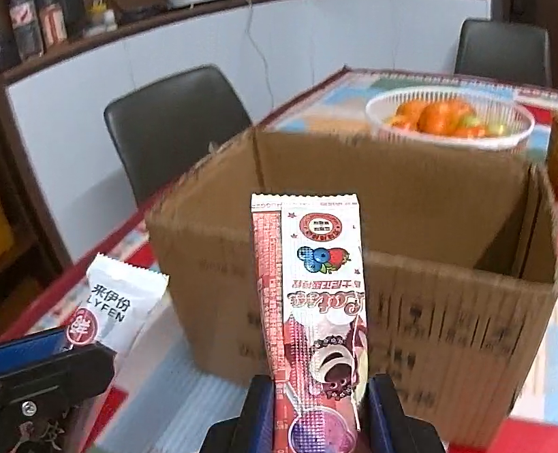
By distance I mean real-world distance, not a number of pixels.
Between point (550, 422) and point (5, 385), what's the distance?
Approximately 322 millimeters.
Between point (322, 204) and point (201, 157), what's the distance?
Approximately 873 millimeters.
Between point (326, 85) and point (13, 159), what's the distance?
Approximately 842 millimeters.
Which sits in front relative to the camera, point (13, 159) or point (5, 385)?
Point (5, 385).
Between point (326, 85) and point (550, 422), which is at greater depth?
Point (326, 85).
